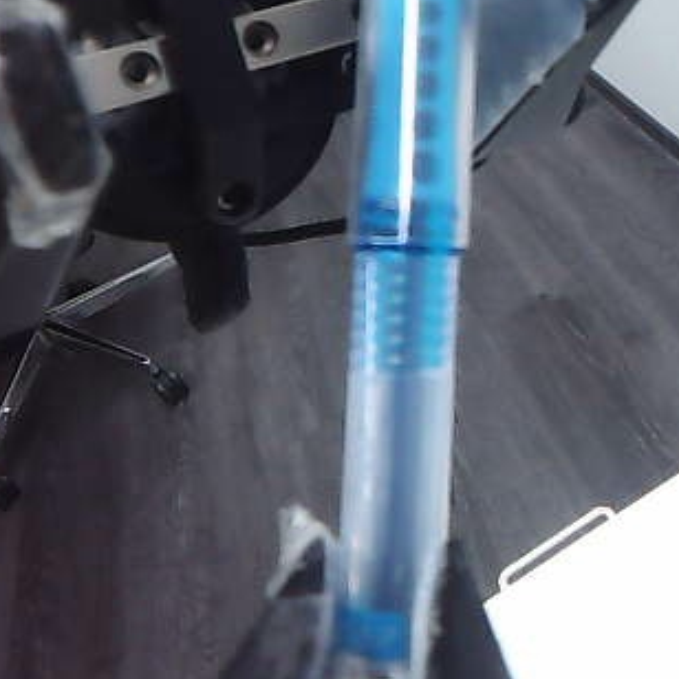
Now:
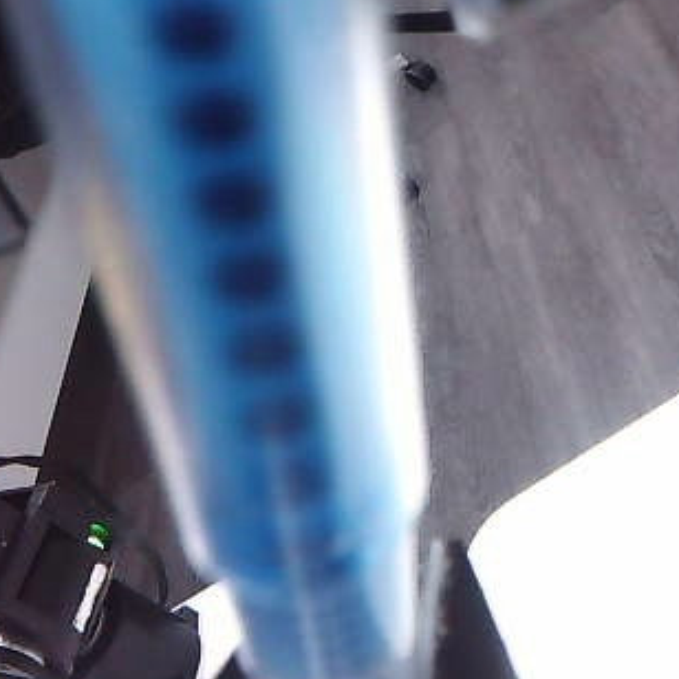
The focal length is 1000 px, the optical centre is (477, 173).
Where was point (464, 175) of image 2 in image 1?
[238, 377]
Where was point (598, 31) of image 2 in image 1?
hidden
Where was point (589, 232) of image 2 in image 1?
hidden
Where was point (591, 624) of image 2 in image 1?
out of view
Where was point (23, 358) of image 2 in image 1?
out of view
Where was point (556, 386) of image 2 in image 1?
hidden
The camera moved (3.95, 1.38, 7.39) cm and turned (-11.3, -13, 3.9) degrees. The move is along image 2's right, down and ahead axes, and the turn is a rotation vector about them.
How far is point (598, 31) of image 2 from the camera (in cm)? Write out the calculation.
In image 1: hidden, so can't triangulate
Depth by eye ≈ 233.0 cm
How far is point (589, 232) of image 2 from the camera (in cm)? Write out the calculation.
In image 1: hidden, so can't triangulate
Depth by eye ≈ 187.9 cm
